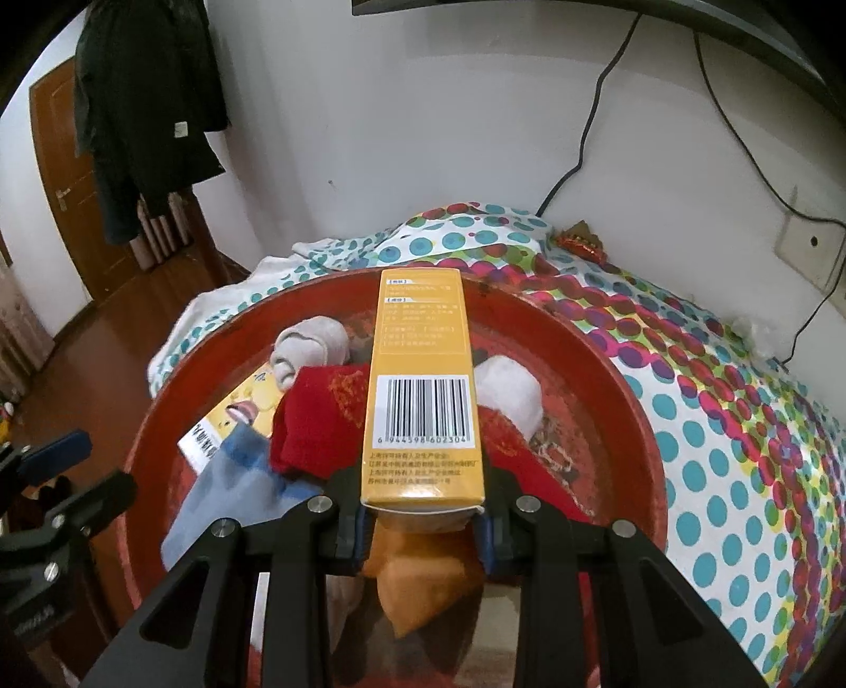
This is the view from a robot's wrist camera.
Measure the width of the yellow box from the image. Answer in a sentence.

The yellow box measures 2.9 cm across.

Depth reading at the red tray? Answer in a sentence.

From the lens, the red tray is about 17.7 cm away.

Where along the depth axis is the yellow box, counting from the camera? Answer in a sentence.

Measured from the camera, the yellow box is 8.6 cm away.

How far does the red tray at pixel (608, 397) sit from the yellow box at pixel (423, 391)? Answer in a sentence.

The direct distance between the yellow box and the red tray works out to 14.7 cm.

